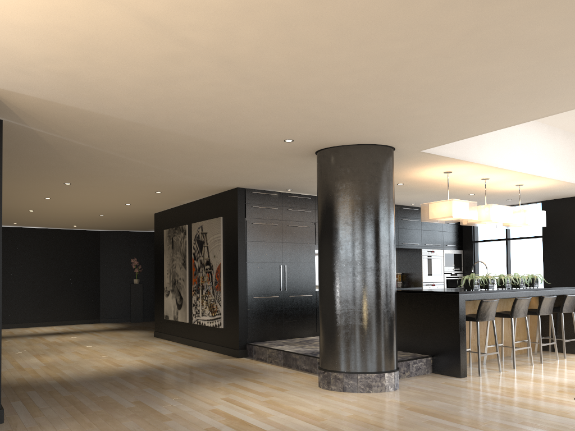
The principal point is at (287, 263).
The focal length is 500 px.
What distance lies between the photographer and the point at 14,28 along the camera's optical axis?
114 inches

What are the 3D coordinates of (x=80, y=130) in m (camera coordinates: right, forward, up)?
(-2.03, 4.86, 1.30)

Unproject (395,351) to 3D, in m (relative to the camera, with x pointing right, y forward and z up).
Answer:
(1.20, 5.54, -0.99)

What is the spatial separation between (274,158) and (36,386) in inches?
156

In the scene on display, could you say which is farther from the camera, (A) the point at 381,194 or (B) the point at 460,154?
(B) the point at 460,154

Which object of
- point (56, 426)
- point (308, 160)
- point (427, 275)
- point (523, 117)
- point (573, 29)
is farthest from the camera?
point (427, 275)

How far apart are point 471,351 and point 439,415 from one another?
118 inches

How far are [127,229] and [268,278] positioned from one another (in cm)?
777

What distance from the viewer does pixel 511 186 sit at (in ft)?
26.8

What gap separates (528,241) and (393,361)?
6.17 m

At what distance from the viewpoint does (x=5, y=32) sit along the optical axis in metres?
2.94

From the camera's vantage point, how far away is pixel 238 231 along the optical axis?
7.95 m

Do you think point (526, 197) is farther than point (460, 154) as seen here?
Yes

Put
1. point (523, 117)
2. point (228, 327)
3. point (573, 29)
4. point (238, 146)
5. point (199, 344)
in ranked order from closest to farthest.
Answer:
1. point (573, 29)
2. point (523, 117)
3. point (238, 146)
4. point (228, 327)
5. point (199, 344)

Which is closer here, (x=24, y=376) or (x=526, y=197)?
(x=24, y=376)

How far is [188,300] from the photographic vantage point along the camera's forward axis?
9481 mm

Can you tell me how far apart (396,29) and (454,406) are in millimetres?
3480

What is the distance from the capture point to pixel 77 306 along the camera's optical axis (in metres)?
14.2

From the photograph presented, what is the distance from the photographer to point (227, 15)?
9.09 ft

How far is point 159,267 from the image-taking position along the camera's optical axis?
10.7 metres

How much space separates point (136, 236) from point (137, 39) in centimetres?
1251

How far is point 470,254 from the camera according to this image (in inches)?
439

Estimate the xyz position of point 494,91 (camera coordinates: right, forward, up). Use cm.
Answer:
(165, 396, 137)
